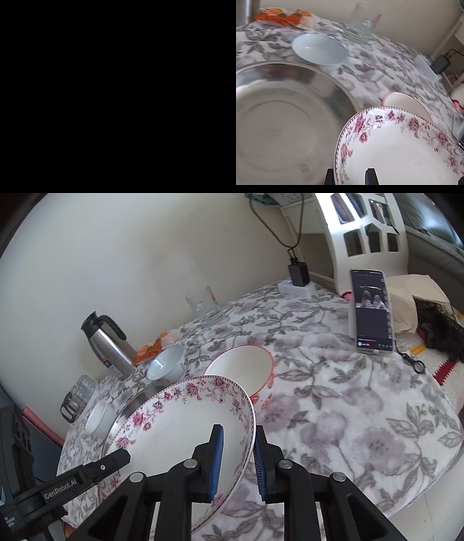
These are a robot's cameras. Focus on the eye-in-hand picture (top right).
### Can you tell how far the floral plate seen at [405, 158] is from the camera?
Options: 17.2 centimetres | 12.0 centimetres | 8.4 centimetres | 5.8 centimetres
17.2 centimetres

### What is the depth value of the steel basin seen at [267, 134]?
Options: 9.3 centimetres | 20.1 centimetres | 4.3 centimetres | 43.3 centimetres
20.1 centimetres

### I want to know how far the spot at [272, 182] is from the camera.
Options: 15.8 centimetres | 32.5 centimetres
15.8 centimetres

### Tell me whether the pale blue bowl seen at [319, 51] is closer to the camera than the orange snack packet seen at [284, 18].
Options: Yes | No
Yes

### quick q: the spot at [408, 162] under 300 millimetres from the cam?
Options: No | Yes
Yes

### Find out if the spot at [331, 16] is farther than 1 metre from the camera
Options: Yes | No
No

